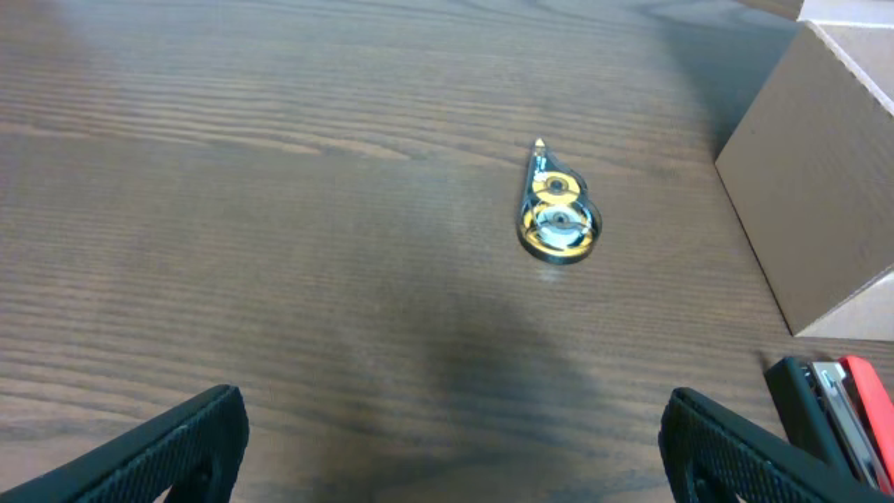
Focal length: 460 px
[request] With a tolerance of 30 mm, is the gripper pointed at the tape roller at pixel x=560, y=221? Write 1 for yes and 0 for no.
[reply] 0
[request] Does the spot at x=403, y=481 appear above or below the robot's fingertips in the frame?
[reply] below
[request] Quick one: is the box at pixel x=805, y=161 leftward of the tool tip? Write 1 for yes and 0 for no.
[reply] 0
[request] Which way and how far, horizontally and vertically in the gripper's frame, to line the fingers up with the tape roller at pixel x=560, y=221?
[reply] right by 6.3 cm; down by 2.6 cm
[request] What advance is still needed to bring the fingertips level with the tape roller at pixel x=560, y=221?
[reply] 16.9 cm
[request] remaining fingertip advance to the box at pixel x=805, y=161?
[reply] 15.3 cm
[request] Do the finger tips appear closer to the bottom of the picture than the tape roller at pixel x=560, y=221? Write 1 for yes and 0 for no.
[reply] 1
